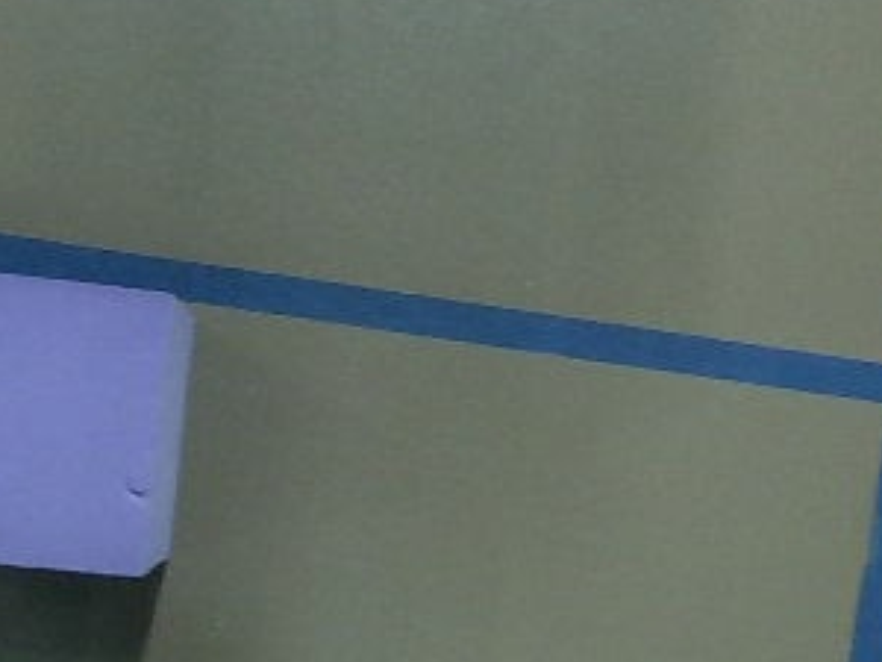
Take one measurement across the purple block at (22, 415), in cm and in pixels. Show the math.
True size ≈ 5.9 cm
Opposite edges: (5, 563), (38, 279)
Apparent size = √((38 − 5)² + (563 − 279)²) = 286 px
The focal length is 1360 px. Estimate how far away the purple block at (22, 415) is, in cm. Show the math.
Depth = focal length × true size ÷ apparent size = 1360 × 5.9 ÷ 286 = 28.1 cm
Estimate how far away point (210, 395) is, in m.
0.34
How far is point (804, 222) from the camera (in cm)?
34.8
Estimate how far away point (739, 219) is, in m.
0.35
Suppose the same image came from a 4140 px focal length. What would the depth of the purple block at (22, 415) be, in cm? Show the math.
Depth = focal length × true size ÷ apparent size = 4140 × 5.9 ÷ 286 = 85.4 cm
